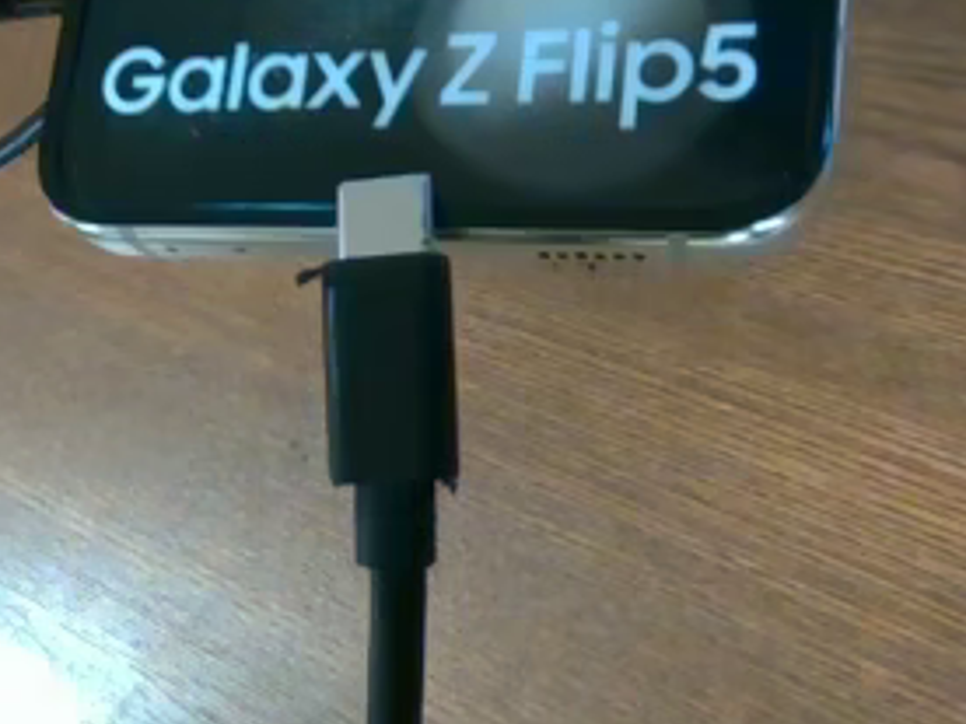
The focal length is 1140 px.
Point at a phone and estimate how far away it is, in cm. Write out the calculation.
Position in the image: (502, 1)
Endpoints: (64, 34), (845, 34)
Size in pixels = 845 - 64 = 781 px
Physical size ≈ 7.0 cm
Depth = focal length · physical size / size in pixels = 1140 · 7.0 / 781 = 10.2 cm
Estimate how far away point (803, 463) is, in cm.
27.2
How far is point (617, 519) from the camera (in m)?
0.289
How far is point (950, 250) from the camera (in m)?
0.268
